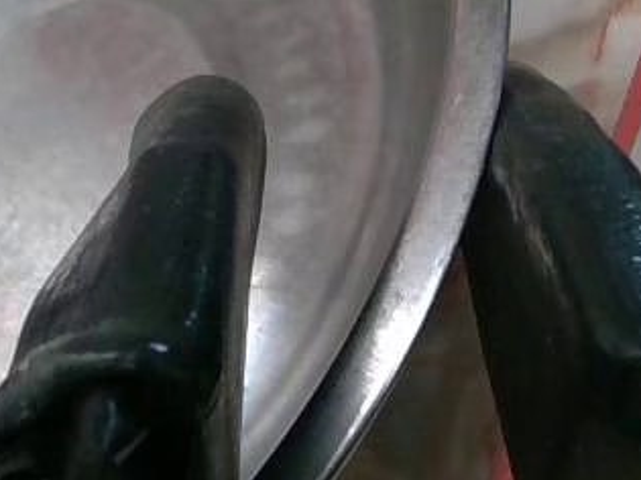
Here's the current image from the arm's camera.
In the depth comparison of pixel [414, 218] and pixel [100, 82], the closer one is pixel [414, 218].
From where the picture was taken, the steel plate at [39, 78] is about 18cm away.
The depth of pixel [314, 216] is 13cm.
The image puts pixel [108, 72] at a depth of 17cm.
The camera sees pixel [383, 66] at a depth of 13cm.
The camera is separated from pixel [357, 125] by 13cm.
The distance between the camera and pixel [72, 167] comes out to 16cm.
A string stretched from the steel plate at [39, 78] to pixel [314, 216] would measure 8cm.
